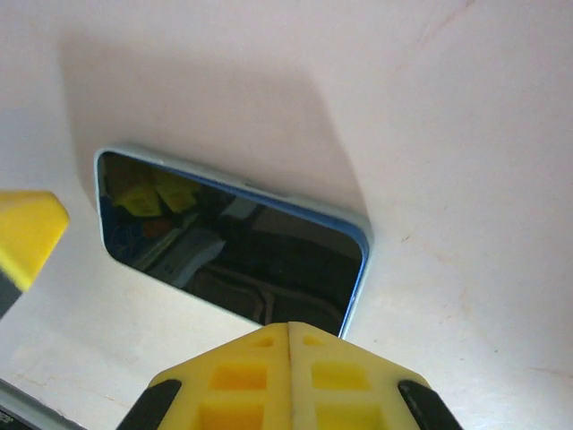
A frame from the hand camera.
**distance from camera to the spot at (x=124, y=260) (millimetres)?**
Around 210 millimetres

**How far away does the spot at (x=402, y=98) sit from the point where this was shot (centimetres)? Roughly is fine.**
Around 14 centimetres

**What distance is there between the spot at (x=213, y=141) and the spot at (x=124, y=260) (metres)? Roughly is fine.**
Around 0.10 metres

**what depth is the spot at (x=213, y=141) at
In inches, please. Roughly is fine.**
Around 7 inches

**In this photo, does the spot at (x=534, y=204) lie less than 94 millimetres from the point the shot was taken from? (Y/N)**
N

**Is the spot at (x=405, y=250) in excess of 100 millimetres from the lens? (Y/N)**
Y

